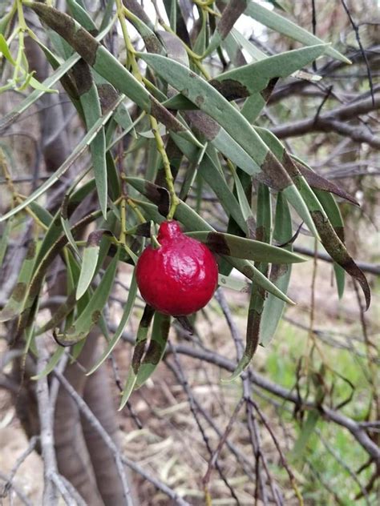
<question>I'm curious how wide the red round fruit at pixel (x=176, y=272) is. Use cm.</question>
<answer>2.4 centimeters.</answer>
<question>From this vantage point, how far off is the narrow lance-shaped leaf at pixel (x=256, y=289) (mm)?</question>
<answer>262 millimeters.</answer>
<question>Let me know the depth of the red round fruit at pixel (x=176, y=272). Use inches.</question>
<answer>9.4 inches.</answer>
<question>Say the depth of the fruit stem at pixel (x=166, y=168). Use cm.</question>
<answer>23.6 centimeters.</answer>
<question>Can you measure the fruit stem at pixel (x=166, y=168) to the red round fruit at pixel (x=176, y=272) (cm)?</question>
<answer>3.0 centimeters.</answer>
